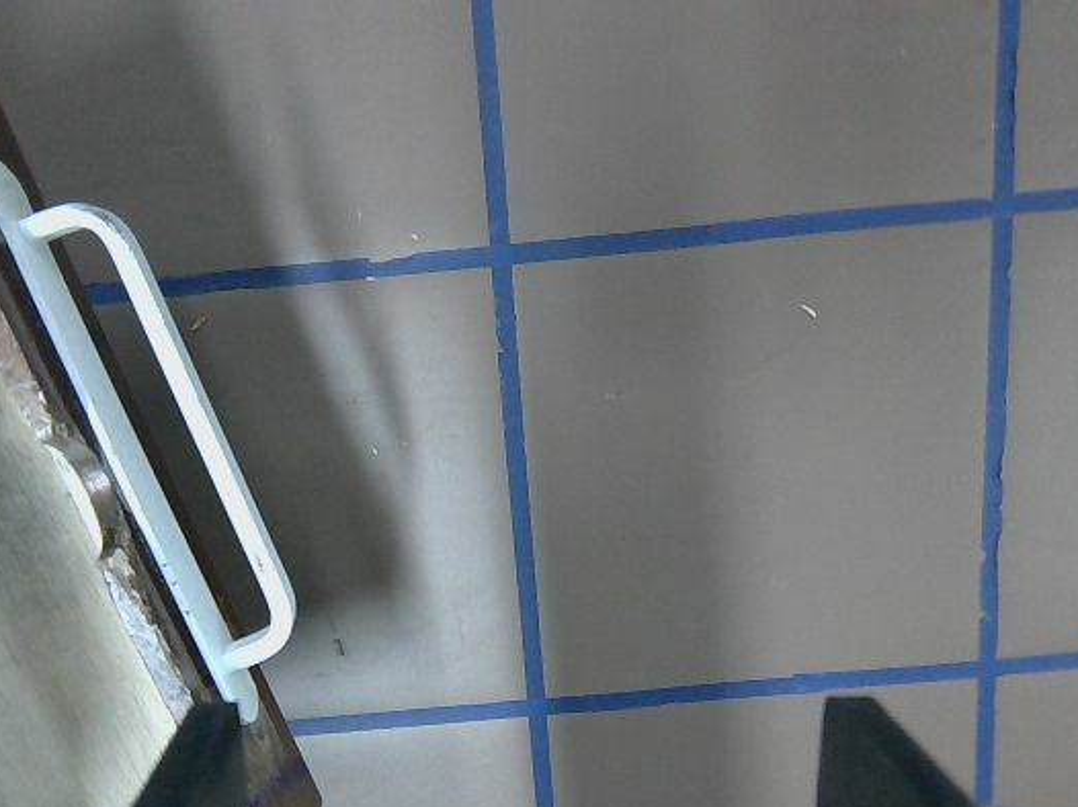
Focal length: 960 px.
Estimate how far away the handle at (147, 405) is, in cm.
32.8
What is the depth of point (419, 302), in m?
0.47
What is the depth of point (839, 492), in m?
0.49
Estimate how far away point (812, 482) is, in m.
0.49
